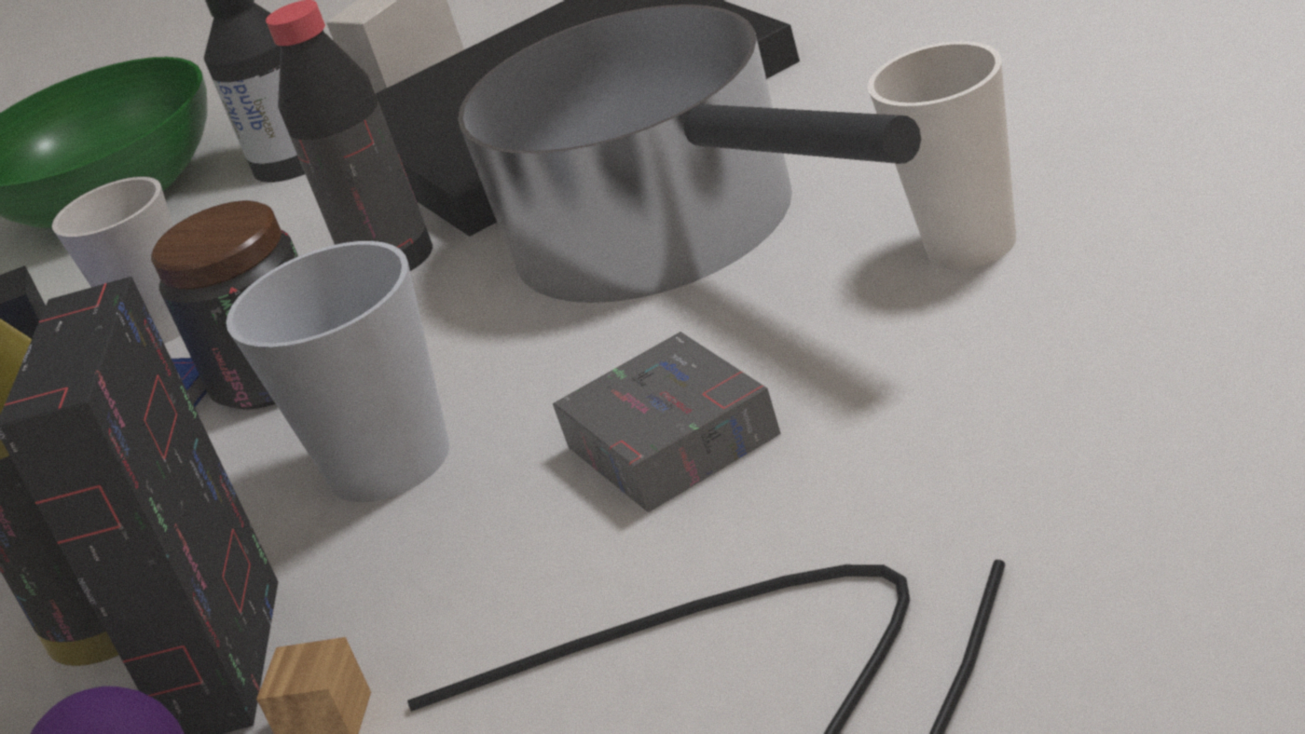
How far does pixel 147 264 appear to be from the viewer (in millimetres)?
1152

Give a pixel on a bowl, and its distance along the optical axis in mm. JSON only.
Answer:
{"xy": [96, 129], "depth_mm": 1442}

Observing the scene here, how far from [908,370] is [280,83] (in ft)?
1.345

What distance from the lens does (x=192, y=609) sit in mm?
820

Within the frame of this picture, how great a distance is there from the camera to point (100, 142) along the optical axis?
1.439 meters

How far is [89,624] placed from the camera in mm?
915

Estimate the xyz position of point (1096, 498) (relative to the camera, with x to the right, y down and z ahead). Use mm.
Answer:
(185, 55, 829)

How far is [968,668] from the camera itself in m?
0.759

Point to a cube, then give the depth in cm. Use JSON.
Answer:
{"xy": [314, 689], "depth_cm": 81.2}

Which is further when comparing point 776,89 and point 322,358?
point 776,89

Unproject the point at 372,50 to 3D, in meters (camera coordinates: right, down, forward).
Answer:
(-0.190, -0.215, 1.352)

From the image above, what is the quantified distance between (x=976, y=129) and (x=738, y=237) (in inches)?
6.48

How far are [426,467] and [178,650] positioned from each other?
18.4 cm

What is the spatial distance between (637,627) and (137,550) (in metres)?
0.207

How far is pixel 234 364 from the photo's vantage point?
1.064 meters

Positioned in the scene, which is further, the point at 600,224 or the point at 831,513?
the point at 600,224

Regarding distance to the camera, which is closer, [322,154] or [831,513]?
[831,513]

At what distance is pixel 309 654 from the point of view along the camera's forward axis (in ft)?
2.734

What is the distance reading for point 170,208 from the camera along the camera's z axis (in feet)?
4.427
